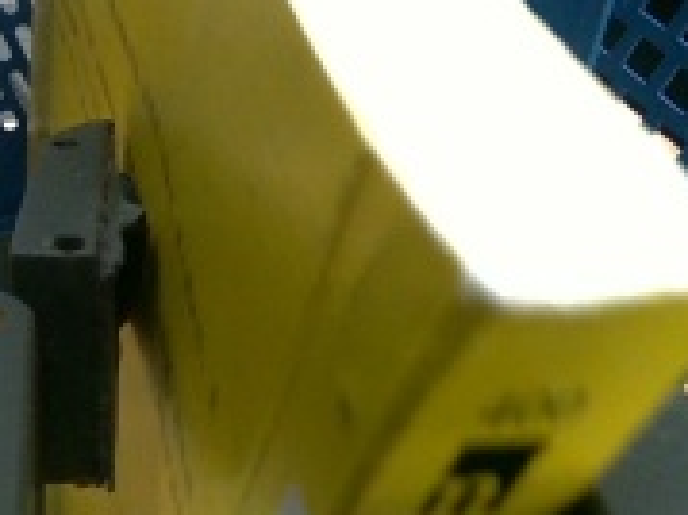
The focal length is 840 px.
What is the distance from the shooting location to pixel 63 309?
76 millimetres

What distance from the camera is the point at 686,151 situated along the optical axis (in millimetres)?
303

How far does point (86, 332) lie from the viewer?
77 millimetres

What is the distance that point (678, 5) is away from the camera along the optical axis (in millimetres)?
303
